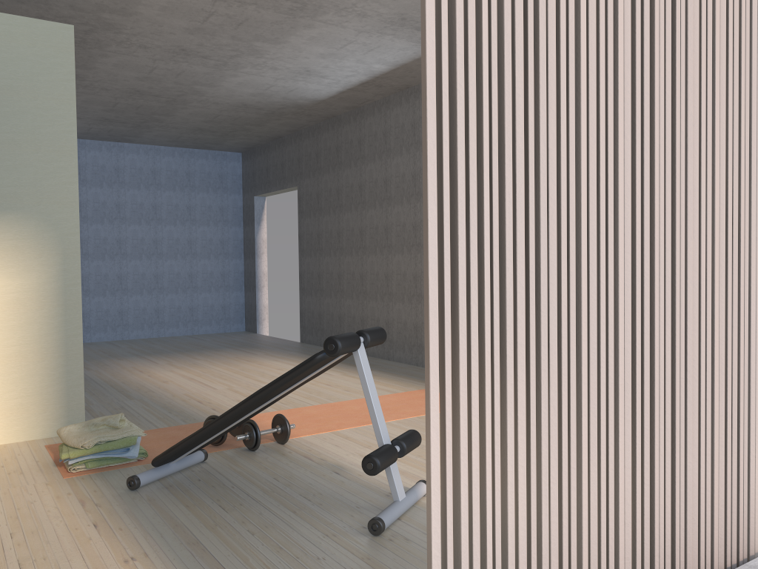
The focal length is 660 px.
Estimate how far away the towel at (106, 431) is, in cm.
350.8
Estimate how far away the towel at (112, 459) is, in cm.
353.0
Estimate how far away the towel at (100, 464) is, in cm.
352.7
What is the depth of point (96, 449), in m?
3.441
